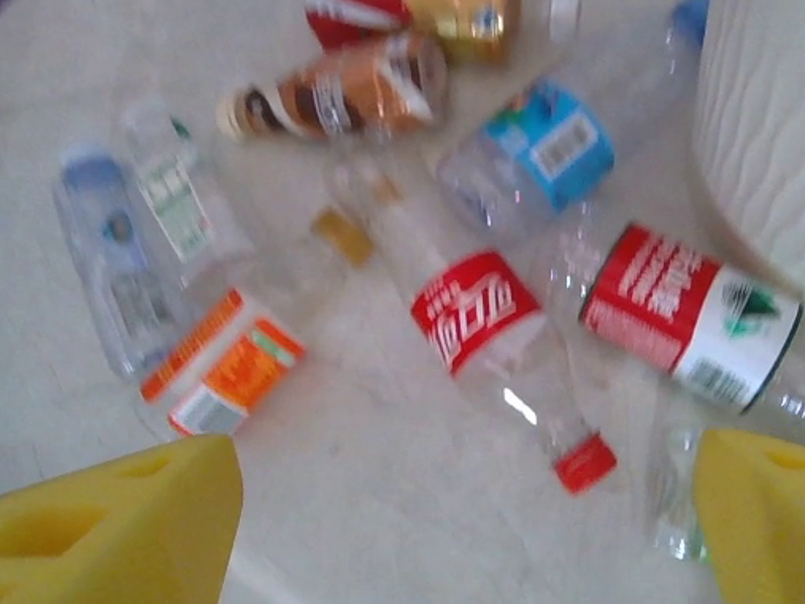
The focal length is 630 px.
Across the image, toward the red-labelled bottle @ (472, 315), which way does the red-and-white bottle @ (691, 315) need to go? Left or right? left
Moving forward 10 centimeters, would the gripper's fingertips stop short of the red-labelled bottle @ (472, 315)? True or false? true
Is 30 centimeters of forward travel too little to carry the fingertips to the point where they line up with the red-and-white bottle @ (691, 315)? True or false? false
